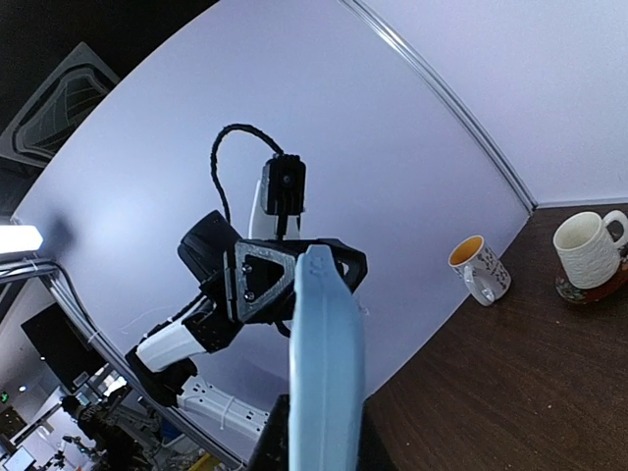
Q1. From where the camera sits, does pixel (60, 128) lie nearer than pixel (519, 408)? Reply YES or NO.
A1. NO

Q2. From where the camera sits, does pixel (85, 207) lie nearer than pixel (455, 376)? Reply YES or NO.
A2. NO

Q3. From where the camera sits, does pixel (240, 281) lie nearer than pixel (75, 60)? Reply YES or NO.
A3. YES

